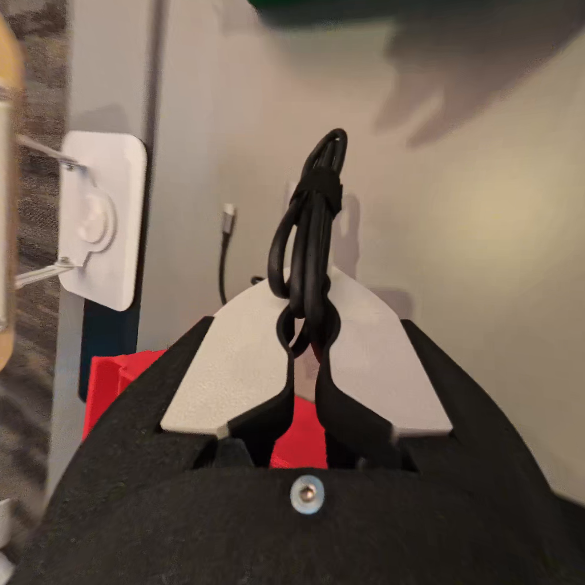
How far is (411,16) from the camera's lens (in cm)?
22.1

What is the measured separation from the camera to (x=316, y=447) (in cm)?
22.2

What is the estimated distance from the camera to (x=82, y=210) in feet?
1.377

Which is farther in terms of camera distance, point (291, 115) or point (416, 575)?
point (291, 115)

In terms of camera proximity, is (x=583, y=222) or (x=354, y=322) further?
(x=583, y=222)

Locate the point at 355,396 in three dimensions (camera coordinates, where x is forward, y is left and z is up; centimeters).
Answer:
(6.9, -1.5, -2.5)

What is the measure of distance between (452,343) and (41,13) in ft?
8.167

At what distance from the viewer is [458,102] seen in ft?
0.701

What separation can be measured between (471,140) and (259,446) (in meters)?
0.253

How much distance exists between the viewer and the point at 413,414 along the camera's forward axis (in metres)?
0.065

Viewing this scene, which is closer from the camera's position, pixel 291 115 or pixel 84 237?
pixel 291 115

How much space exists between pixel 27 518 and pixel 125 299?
300.5cm

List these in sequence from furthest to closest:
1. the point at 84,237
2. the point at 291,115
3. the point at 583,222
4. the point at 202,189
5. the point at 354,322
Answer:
1. the point at 84,237
2. the point at 202,189
3. the point at 291,115
4. the point at 583,222
5. the point at 354,322

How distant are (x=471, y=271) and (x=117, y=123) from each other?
0.445 m

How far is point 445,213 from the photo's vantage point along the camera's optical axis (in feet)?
0.742

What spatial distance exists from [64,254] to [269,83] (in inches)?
15.17

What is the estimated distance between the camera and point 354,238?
0.262m

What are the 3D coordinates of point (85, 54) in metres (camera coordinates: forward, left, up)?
(0.400, 0.268, 0.312)

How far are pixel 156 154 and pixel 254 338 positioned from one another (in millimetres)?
359

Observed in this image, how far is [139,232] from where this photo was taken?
384 mm

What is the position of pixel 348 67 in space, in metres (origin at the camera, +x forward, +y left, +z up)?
(0.248, -0.050, 0.195)

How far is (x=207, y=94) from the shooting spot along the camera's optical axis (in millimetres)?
318

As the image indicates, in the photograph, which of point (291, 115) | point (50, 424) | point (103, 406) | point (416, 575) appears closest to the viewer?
point (416, 575)
